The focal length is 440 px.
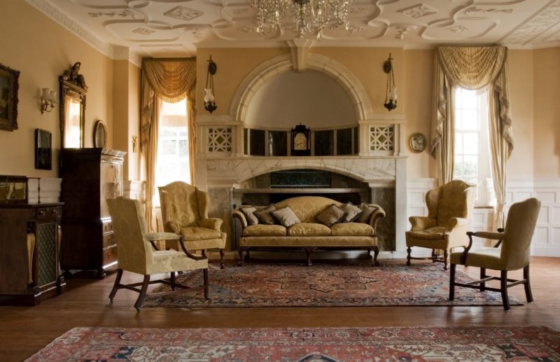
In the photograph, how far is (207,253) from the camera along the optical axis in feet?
24.7

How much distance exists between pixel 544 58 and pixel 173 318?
7.43 m

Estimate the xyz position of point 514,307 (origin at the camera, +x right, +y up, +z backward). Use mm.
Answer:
(2269, -1228, -4305)

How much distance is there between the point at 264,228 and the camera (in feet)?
21.9

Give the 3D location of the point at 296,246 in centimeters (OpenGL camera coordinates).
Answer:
(24, -96, -657)

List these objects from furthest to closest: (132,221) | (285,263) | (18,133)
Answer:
(285,263) → (18,133) → (132,221)

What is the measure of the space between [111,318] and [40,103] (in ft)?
10.5

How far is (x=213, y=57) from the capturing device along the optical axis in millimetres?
7598

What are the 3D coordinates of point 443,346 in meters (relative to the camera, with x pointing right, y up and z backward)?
(1.19, -1.21, -3.24)

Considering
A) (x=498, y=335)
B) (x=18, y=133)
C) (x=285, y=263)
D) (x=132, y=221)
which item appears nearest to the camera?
(x=498, y=335)

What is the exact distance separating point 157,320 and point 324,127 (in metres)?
5.14

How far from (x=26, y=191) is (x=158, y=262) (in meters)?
2.12

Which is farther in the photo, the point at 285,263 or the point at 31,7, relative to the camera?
the point at 285,263

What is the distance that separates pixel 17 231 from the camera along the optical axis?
4.57 metres

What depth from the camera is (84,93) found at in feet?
22.1

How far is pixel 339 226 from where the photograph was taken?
263 inches

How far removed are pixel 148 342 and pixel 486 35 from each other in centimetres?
684

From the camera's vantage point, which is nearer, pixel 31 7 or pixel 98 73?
pixel 31 7

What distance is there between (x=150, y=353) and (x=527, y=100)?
7.41 m

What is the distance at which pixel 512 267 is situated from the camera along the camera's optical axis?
4309mm

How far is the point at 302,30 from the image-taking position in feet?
15.4

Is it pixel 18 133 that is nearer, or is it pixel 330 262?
pixel 18 133

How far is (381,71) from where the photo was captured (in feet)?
24.8
